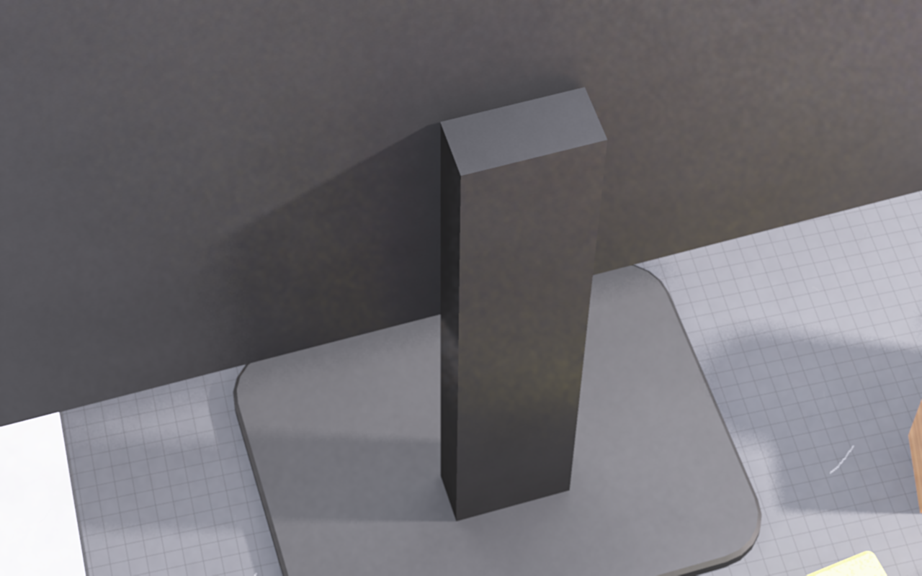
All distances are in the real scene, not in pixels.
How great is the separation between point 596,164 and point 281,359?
0.298 meters

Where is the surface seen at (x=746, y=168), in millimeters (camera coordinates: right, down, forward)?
(115, -48, 869)

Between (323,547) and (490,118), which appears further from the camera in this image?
(323,547)

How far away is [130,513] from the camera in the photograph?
1.004 m

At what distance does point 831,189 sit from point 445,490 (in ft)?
0.762

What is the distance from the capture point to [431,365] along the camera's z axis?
3.402ft

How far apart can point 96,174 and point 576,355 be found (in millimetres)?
240

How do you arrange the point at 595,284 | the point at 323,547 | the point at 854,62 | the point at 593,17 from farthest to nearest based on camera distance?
the point at 595,284 → the point at 323,547 → the point at 854,62 → the point at 593,17

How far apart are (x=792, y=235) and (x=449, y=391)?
257 millimetres

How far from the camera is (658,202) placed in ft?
2.854

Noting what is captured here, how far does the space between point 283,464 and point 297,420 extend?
0.024 metres

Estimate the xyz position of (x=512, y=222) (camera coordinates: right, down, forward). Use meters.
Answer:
(0.019, -0.024, 0.800)

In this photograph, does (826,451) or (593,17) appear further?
(826,451)

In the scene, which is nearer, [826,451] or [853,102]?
[853,102]

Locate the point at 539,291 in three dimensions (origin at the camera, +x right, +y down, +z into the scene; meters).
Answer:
(0.031, 0.002, 0.847)

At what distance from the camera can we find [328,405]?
3.361 feet

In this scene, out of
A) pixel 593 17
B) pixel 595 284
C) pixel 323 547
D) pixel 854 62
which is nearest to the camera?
pixel 593 17

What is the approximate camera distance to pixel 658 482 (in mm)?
1003

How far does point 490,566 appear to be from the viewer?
979 mm

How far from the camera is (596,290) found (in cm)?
106.1

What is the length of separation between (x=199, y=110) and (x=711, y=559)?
369 mm

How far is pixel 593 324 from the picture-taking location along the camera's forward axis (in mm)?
1050

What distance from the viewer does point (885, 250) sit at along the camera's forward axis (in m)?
1.087
